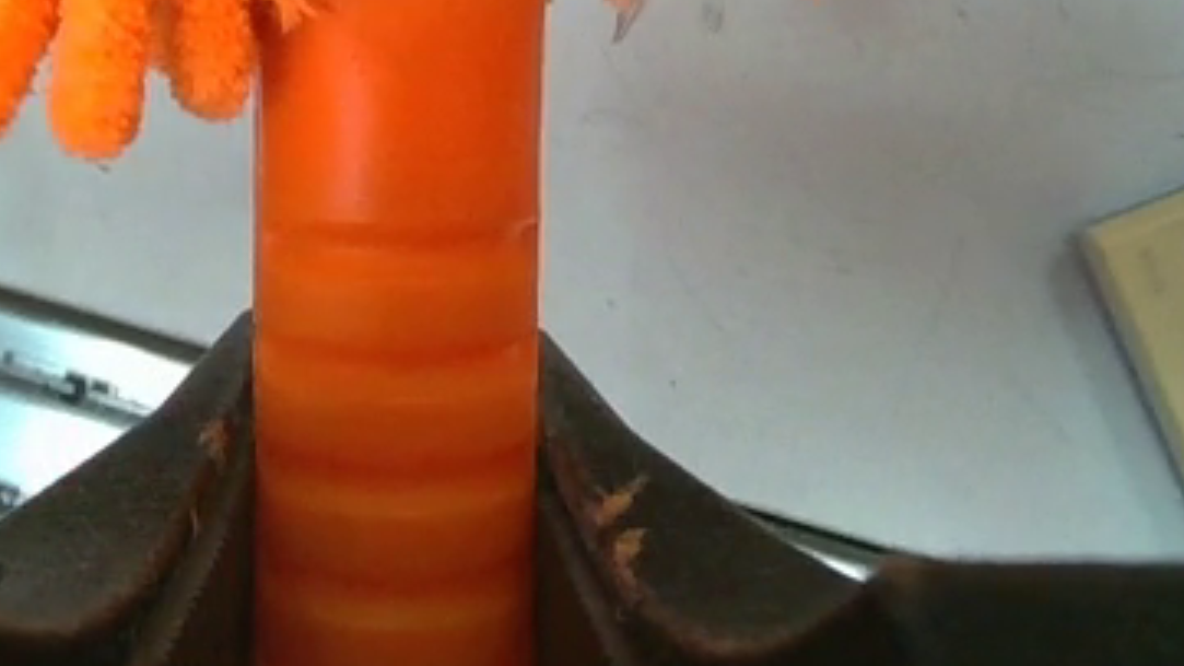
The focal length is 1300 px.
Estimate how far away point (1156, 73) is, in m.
0.275
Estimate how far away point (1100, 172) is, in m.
0.275
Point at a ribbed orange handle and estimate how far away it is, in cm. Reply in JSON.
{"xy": [401, 103], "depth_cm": 10.0}
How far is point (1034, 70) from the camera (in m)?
0.278
